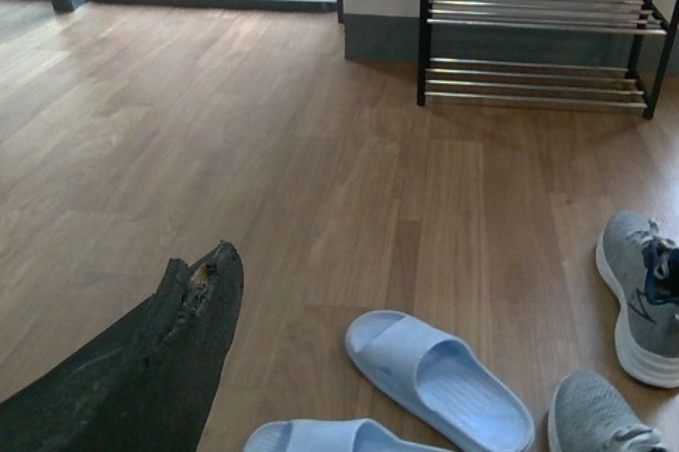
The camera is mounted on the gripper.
grip width for the pale blue slide at [420, 365]	8.7 centimetres
the rack depth (from camera)	128.8 centimetres
the pale blue slide at [420, 365] max extent	24.2 centimetres
